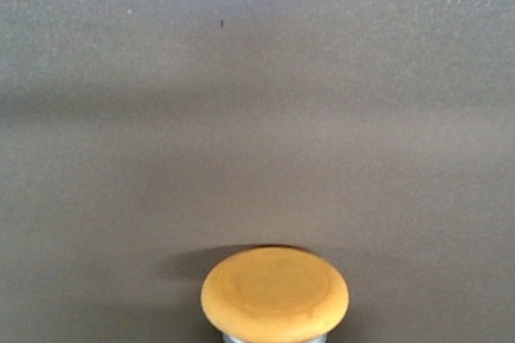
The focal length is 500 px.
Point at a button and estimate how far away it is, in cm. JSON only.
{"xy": [271, 299], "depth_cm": 13.0}
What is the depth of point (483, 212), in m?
0.144
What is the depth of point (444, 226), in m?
0.145
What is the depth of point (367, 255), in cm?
14.8
